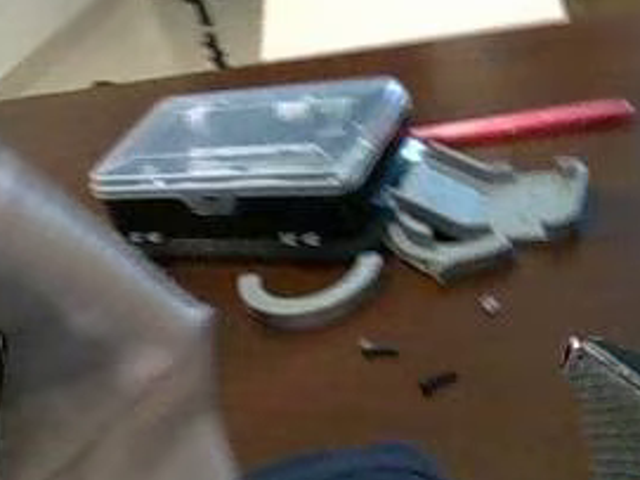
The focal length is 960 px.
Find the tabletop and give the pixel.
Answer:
(565, 299)

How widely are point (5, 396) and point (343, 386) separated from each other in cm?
28.3

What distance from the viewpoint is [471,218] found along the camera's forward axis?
0.443 metres

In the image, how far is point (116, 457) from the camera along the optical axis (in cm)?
11.9

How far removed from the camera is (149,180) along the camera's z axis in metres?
0.490

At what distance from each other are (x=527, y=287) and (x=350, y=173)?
97 millimetres

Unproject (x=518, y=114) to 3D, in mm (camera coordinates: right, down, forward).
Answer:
(107, -69, 540)

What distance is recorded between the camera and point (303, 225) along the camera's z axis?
45.9 centimetres

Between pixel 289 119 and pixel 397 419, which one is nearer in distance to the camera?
pixel 397 419

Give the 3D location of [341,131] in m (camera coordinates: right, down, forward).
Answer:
(0.010, -0.054, 0.480)

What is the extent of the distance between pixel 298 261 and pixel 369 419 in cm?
12.4

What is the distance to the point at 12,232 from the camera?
92 millimetres

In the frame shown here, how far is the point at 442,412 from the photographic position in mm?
357

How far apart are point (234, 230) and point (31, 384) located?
0.369m

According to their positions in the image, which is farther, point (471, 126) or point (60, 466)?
point (471, 126)

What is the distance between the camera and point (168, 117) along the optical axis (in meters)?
0.540

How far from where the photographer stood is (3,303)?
9.7 cm

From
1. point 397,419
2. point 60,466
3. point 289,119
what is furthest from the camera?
point 289,119
